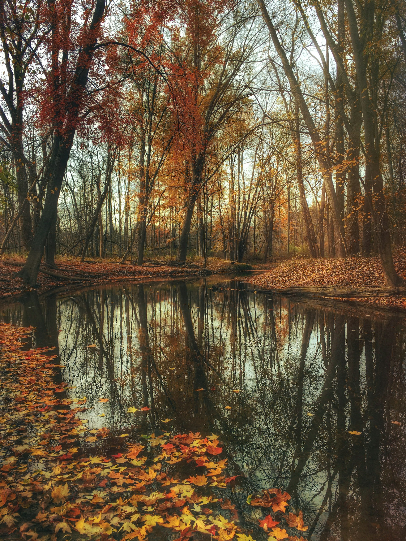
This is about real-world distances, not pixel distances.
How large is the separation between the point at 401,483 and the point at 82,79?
14.2 m

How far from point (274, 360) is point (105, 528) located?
371cm

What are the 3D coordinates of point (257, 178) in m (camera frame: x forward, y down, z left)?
(15.27, -4.54, -2.70)

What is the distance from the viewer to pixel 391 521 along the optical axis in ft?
6.58

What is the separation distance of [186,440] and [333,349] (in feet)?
12.5

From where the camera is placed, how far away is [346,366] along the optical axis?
4848mm

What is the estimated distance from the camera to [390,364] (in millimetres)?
4867

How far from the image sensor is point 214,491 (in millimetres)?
2273

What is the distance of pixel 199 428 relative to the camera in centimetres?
310

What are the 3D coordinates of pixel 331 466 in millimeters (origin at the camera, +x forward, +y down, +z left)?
(2553, 1614, -1059)

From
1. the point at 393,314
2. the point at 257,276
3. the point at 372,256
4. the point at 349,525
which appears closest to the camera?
the point at 349,525

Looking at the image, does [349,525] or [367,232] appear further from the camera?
[367,232]

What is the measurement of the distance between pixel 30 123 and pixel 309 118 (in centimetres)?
1420

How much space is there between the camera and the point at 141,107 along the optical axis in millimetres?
20859

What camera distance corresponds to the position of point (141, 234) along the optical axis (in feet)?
75.2

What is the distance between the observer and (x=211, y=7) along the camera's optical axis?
18.1m

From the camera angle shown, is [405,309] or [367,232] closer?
[405,309]

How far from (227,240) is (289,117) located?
18.4m

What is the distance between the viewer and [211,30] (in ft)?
63.6

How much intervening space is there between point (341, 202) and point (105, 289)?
40.2 feet

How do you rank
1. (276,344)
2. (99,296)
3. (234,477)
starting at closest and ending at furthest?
(234,477) < (276,344) < (99,296)

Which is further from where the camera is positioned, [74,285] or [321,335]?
[74,285]

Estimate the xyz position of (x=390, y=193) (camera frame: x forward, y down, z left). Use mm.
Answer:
(13734, -3433, -8297)
